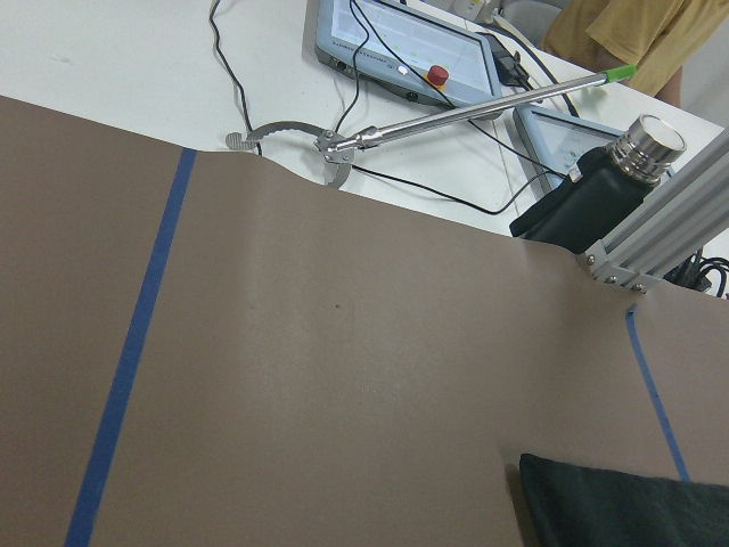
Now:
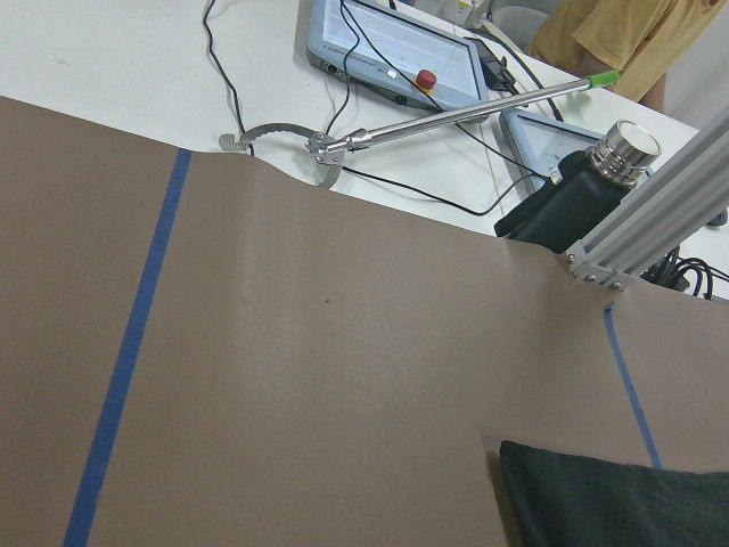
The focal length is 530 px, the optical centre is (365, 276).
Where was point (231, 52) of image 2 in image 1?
[239, 50]
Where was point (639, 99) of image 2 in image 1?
[655, 94]
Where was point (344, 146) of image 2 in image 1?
[354, 144]
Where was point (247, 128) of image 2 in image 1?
[255, 126]
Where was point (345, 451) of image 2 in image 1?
[357, 466]
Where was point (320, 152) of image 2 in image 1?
[329, 150]
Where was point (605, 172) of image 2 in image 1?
[627, 169]
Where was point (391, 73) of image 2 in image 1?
[401, 69]
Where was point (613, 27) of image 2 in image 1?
[628, 21]
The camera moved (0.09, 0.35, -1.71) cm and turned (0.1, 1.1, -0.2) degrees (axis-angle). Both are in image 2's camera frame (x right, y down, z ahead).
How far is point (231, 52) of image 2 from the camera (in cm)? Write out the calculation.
In image 1: (239, 50)
Lens distortion: small
Corrected for the turn = (239, 50) rotated by (-0.1, -1.1, 0.2) degrees = (229, 50)
Shift in x = 229 − 231 = -2 px, too small to triangulate
Depth ≈ 69.7 cm
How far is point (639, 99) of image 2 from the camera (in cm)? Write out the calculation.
In image 1: (655, 94)
Lens distortion: small
Corrected for the turn = (655, 94) rotated by (-0.1, -1.1, 0.2) degrees = (642, 98)
Shift in x = 642 − 639 = 3 px, too small to triangulate
Depth ≈ 153.2 cm
